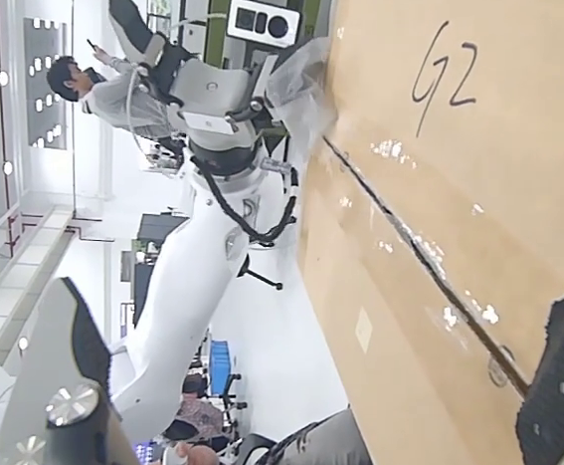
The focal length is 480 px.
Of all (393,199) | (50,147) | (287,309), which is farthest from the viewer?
(50,147)

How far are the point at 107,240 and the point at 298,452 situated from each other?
19.278 ft

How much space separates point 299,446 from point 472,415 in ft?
3.447

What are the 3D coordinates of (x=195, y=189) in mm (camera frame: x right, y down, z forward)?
(-85, -39, 472)

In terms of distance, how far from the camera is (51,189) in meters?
6.710

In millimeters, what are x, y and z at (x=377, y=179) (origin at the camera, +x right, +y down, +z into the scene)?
(47, -26, 241)

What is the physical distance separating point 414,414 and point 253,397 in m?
4.075

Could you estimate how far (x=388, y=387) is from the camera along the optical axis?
0.221 metres

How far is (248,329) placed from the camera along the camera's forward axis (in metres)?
4.277

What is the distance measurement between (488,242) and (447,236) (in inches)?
0.99

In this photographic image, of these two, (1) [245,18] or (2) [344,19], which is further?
(1) [245,18]

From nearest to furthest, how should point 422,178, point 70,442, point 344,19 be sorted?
point 70,442 < point 422,178 < point 344,19

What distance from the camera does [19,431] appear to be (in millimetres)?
84

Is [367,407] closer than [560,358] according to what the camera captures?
No

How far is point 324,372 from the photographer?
102.29 inches

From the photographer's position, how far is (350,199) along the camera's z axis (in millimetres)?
277

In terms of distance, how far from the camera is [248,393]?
4163 millimetres

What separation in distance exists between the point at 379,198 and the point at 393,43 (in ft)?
0.238

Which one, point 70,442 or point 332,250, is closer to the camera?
point 70,442

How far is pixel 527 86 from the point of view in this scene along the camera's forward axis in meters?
0.128

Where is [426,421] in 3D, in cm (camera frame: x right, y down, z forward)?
(5.7, 7.7, 18.4)

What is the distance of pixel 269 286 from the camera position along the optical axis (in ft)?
12.455

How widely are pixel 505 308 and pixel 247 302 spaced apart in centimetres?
430.4
